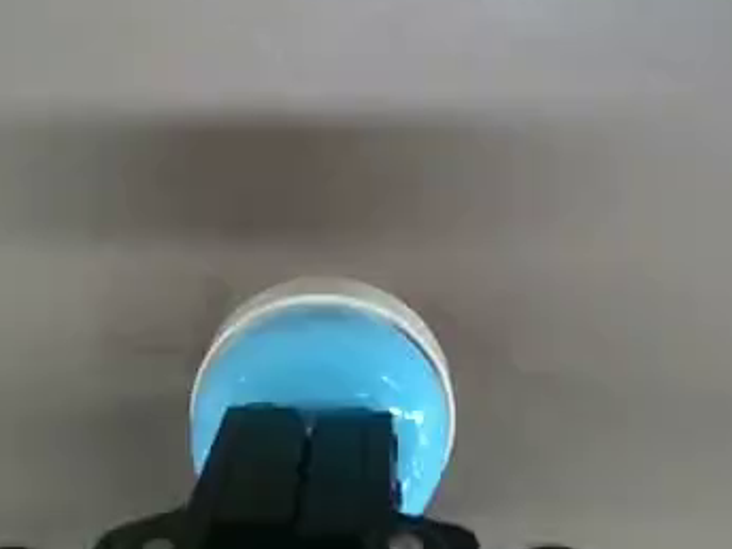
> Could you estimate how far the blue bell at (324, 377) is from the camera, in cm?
17.5 cm.
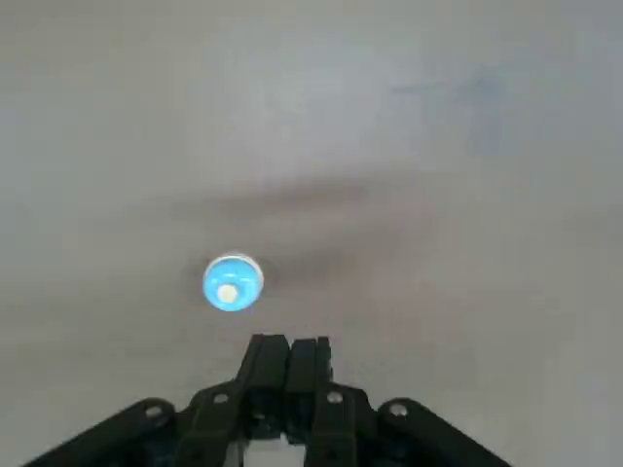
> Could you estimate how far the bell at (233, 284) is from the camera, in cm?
39.3 cm.
